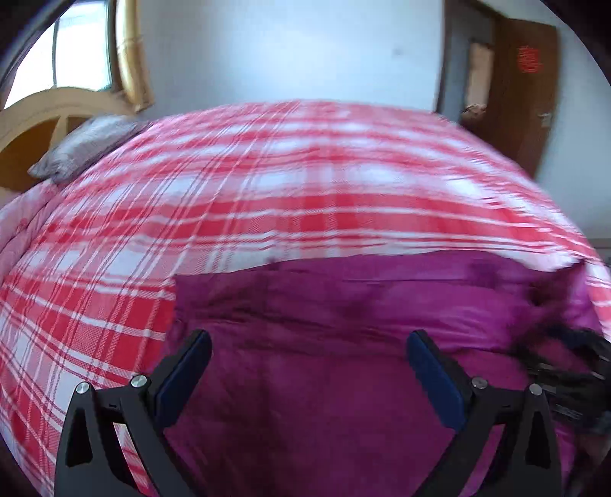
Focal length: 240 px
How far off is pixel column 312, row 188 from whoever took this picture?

Pixel column 312, row 188 sits about 31.8 centimetres away.

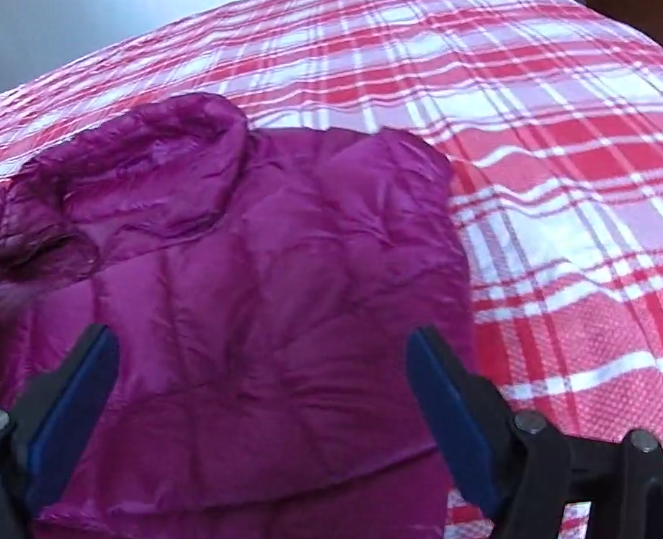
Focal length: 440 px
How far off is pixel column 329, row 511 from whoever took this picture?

Pixel column 329, row 511 sits about 14.3 centimetres away.

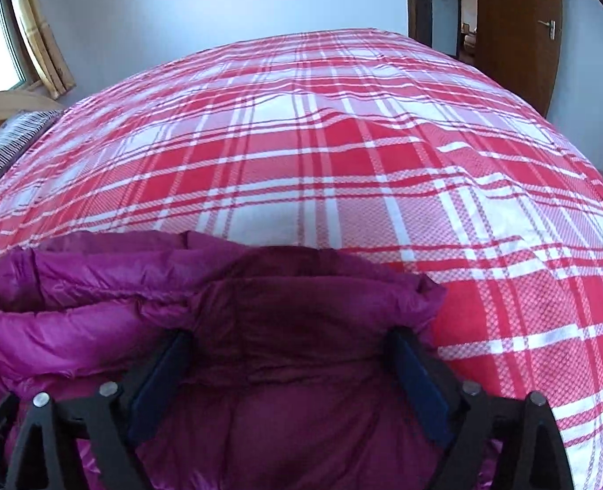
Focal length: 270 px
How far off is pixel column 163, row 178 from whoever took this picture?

Pixel column 163, row 178 sits about 22.3 centimetres away.

